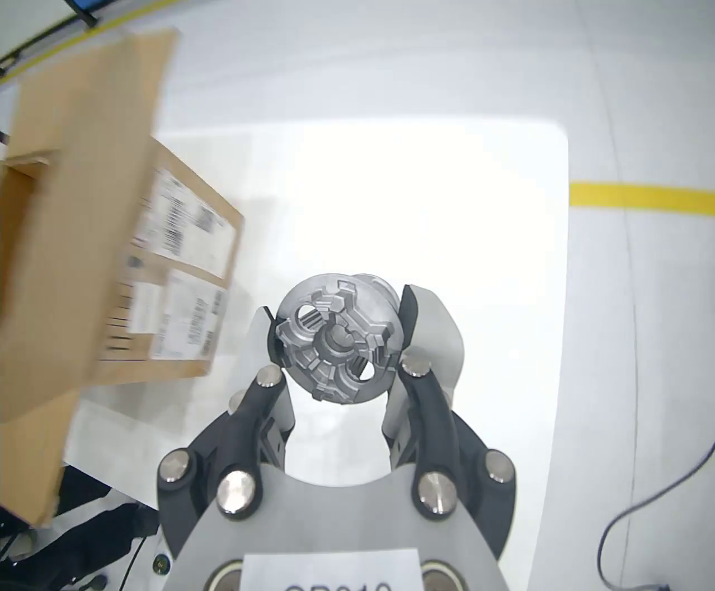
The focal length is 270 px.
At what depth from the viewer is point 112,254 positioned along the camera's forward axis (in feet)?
0.733

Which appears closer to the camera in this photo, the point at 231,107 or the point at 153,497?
the point at 153,497

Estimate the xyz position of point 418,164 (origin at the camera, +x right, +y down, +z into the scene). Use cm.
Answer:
(8.0, -17.2, 35.8)

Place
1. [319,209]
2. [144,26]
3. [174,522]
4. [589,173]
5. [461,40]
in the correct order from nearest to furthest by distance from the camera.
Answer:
[174,522]
[319,209]
[589,173]
[461,40]
[144,26]

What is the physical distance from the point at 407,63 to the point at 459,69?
8.86 inches

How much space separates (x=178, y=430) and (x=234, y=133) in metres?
0.458

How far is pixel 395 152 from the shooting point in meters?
0.368

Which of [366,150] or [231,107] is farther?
[231,107]

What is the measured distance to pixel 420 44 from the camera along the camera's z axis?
1141 mm

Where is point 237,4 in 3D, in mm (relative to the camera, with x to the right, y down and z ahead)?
(-705, -1709, 1429)

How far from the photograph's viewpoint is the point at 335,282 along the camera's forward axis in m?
0.109

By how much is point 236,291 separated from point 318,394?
31.2cm

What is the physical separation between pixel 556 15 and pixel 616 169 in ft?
2.638

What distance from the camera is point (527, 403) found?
0.282 metres

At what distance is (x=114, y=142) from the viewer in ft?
0.804

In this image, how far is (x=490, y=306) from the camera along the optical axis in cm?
30.8

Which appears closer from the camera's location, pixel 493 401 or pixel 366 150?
pixel 493 401

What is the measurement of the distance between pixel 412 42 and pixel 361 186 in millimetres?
1284

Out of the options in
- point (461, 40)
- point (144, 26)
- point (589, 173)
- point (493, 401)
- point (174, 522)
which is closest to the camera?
point (174, 522)

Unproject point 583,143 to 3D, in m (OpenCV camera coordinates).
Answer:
(0.810, -0.540, 0.924)

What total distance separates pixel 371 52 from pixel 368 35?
116mm

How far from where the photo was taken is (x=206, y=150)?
0.434 meters

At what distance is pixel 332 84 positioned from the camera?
1.184 metres
